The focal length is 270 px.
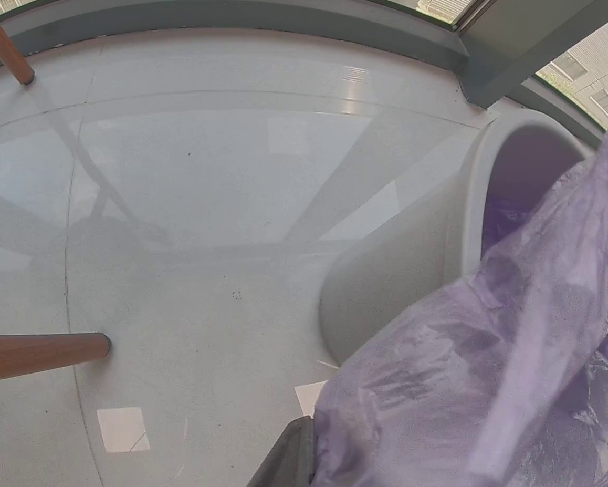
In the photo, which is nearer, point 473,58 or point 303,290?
point 303,290

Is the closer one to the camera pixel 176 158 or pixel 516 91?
pixel 176 158

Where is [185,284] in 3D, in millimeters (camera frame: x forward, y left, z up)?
(269, 124, -41)

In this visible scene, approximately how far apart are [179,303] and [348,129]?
1.001 feet

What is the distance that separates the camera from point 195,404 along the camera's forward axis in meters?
0.242

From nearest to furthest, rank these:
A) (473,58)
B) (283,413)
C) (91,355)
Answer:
1. (91,355)
2. (283,413)
3. (473,58)

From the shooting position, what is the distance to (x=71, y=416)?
20.1 cm

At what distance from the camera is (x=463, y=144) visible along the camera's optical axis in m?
0.424

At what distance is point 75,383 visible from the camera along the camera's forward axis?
213 mm

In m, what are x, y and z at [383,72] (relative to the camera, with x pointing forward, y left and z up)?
(0.408, -0.127, 0.284)

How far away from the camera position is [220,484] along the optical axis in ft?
0.731

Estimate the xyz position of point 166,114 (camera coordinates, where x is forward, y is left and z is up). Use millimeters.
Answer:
(304, 167, 162)

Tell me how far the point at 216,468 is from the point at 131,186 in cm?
32.6

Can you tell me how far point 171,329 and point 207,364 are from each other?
0.172ft

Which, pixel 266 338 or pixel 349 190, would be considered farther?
pixel 349 190

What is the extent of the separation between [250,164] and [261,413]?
28.1 centimetres

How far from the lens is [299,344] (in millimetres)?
284

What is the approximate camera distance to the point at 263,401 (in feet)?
0.851

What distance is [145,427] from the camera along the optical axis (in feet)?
0.725

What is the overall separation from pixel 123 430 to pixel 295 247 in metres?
0.280

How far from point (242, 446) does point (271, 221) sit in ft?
0.828

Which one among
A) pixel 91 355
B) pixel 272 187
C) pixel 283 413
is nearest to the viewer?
pixel 91 355

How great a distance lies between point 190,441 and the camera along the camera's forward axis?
229 mm
